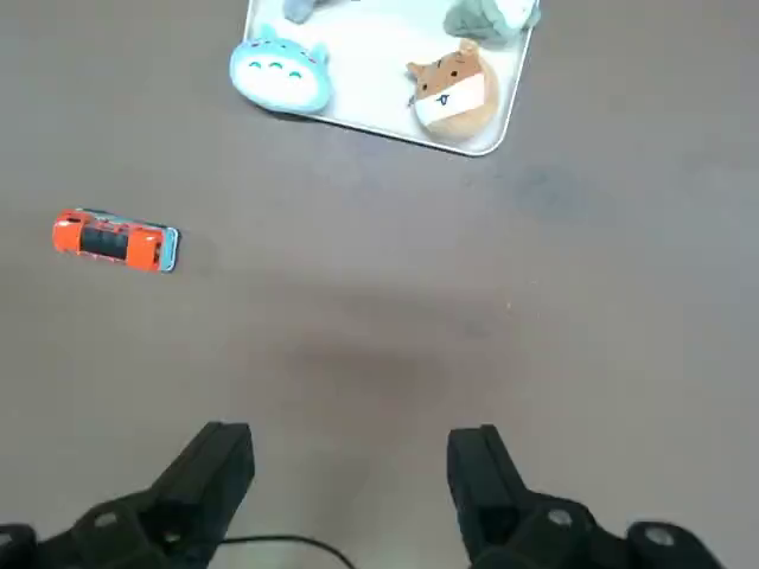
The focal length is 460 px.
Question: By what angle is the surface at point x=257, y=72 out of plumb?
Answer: 71 degrees

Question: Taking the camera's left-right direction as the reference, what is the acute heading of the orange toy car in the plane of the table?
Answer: 15 degrees

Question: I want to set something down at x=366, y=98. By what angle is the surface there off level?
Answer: 0 degrees

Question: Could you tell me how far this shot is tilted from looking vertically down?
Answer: 10 degrees

